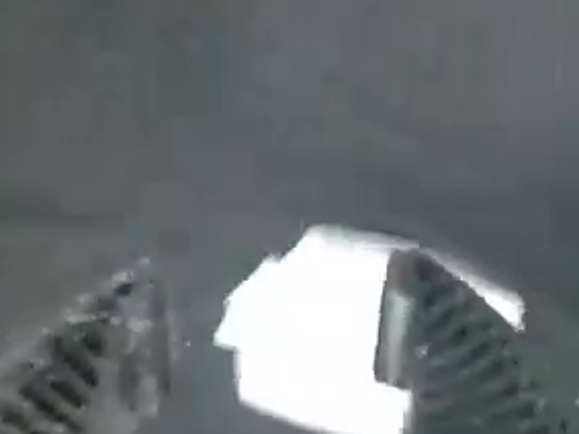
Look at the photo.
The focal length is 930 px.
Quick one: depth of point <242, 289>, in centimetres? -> Roughly 21.4 cm from the viewpoint.
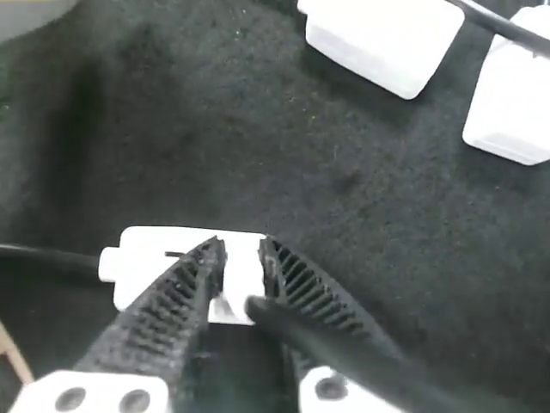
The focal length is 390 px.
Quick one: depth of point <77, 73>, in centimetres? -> Roughly 15.0 cm from the viewpoint.
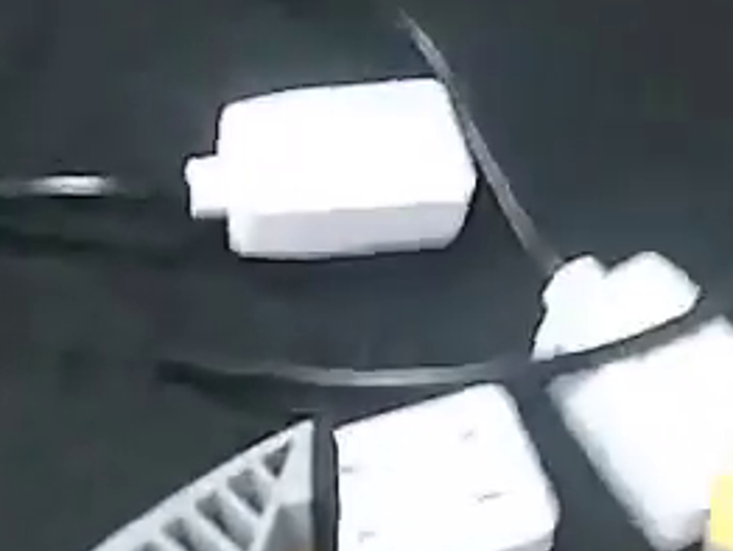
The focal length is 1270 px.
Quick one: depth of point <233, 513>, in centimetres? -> Roughly 11.1 cm from the viewpoint.
